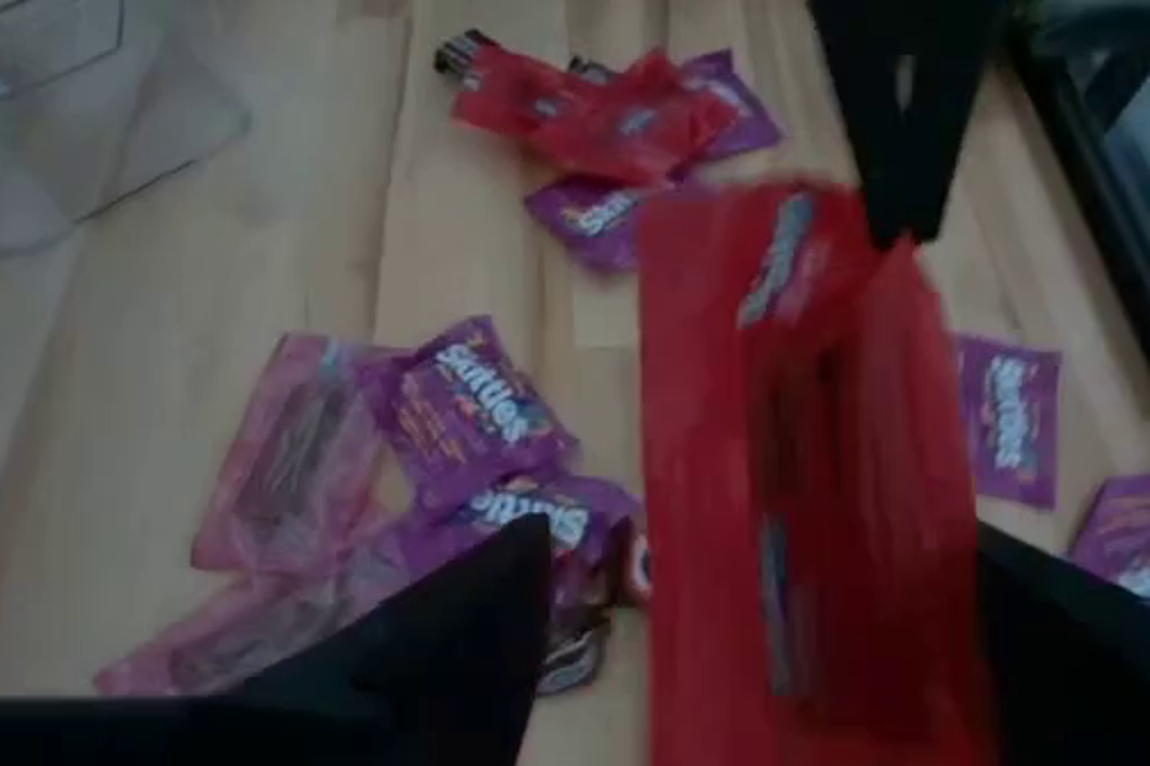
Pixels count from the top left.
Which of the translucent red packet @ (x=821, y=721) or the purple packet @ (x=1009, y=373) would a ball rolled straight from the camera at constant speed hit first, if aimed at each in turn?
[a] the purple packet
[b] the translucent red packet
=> [b] the translucent red packet
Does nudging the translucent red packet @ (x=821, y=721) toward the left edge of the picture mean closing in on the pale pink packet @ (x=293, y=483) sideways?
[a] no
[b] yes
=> [b] yes
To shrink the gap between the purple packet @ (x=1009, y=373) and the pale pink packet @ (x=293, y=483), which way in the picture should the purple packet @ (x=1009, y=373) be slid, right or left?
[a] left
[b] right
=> [a] left
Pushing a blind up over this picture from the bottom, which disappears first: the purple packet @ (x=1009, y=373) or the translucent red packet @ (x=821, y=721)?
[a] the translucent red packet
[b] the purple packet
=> [a] the translucent red packet
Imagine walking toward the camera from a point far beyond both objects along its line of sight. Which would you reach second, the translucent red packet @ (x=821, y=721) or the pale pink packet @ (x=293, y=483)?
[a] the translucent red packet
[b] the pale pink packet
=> [a] the translucent red packet
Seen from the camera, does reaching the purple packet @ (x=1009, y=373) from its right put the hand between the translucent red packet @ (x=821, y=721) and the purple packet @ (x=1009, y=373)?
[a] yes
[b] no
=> [b] no
